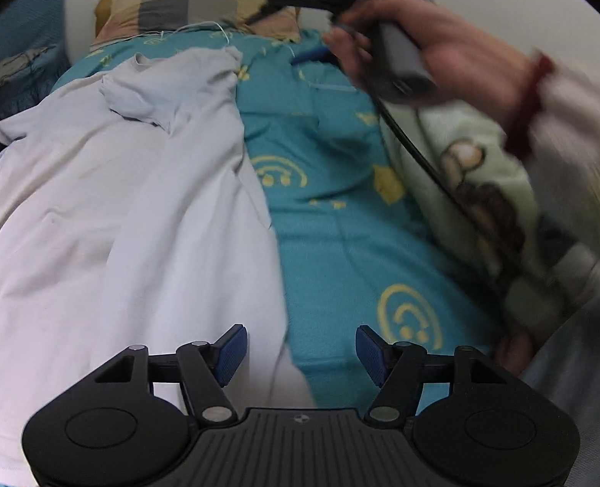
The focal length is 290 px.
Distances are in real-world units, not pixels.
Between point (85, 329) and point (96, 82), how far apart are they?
43.9 cm

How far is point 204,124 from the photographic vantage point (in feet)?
0.89

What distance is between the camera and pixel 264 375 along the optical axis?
157 millimetres

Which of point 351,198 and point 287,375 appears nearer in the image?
point 287,375

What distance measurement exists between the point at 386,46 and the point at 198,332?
0.685ft

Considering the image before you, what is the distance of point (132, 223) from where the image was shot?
18.8cm

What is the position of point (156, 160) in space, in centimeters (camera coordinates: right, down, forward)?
(-13.2, -7.9, 23.5)

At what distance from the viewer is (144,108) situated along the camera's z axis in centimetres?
27.4

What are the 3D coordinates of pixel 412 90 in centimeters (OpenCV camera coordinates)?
(6.5, -9.0, 14.1)

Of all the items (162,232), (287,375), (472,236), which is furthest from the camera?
(472,236)

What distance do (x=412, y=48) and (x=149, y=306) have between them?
229 mm

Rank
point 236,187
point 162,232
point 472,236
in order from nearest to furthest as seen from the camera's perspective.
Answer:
1. point 162,232
2. point 236,187
3. point 472,236

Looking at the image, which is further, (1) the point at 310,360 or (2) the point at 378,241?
(2) the point at 378,241

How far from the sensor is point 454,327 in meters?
0.22

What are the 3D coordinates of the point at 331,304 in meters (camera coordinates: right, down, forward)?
(0.022, 0.043, 0.200)

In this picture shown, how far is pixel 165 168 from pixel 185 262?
0.10 meters

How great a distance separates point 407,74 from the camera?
135 millimetres

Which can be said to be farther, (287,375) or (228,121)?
(228,121)

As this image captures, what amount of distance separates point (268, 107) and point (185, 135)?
16.9 cm

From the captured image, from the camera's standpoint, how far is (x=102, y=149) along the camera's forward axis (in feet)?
0.75

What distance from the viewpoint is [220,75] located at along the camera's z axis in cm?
36.3

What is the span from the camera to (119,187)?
0.686 feet

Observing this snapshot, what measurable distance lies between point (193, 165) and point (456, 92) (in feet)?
0.68
